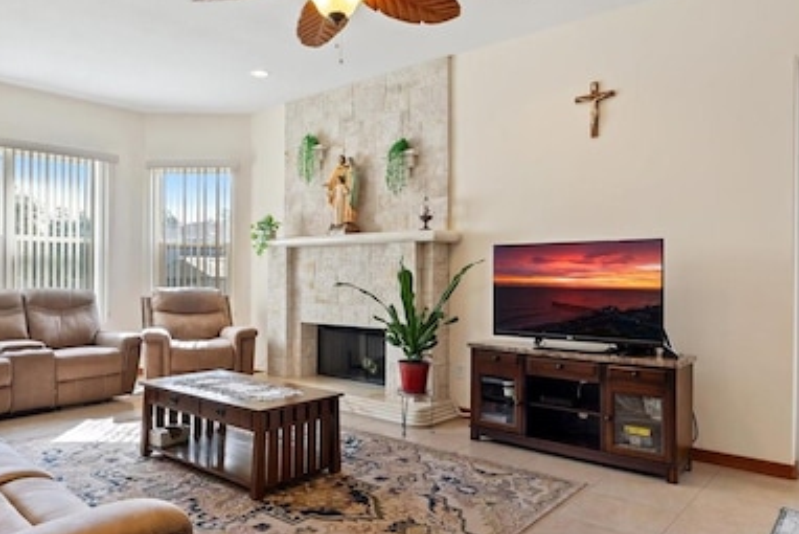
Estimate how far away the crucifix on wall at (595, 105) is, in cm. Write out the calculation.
Edges: (613, 89), (592, 139)
True size: about 37.2 cm
Size in the image = sqrt((613 - 592)^2 + (139 - 89)^2) = 54 px
Focal length: about 590 px
Distance from the camera = focal length * true size / size in the image = 590 * 37.2 / 54 = 406.4 cm
